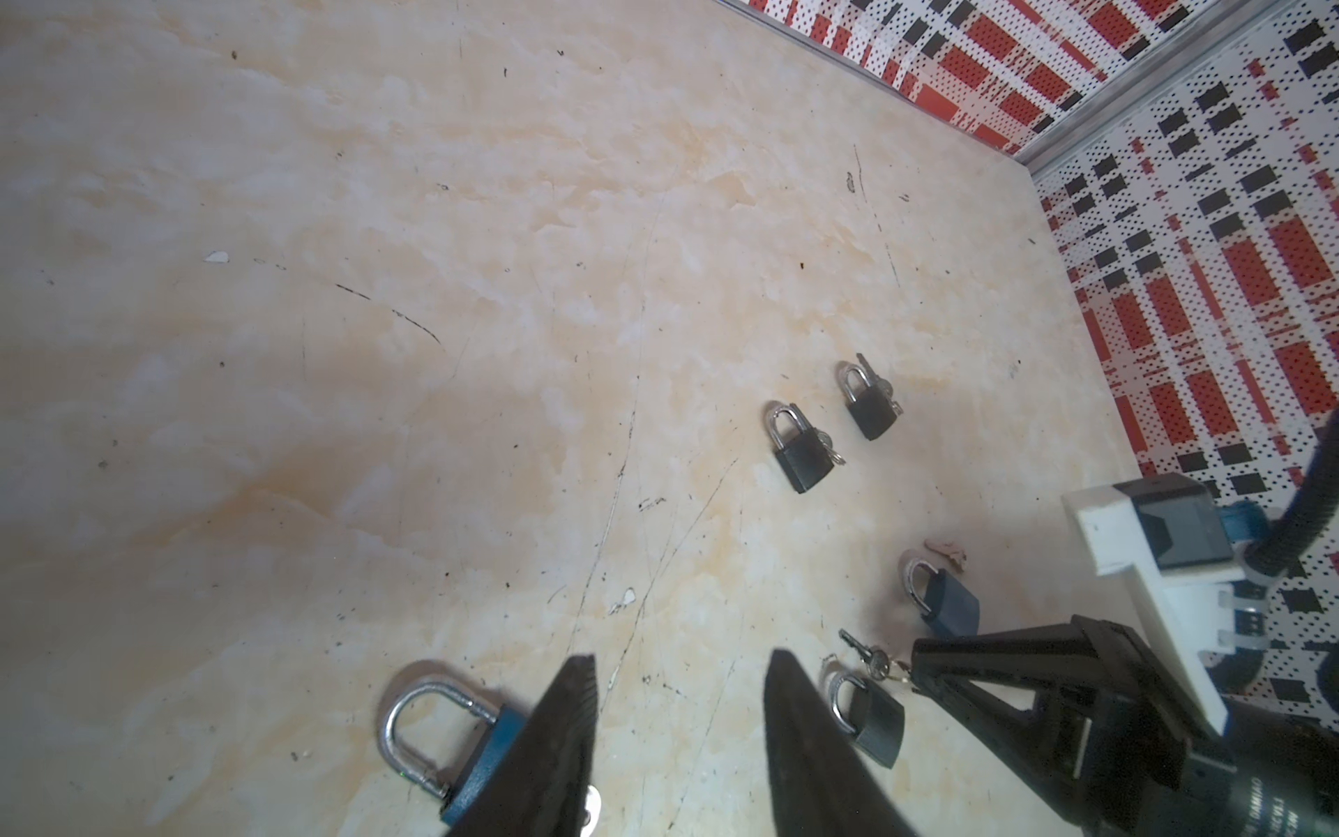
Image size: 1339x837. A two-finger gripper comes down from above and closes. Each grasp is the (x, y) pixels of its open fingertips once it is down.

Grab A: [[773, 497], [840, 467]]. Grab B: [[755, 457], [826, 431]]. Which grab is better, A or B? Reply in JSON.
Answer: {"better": "B", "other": "blocked"}

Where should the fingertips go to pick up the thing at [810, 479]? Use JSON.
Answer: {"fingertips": [[744, 460], [838, 437]]}

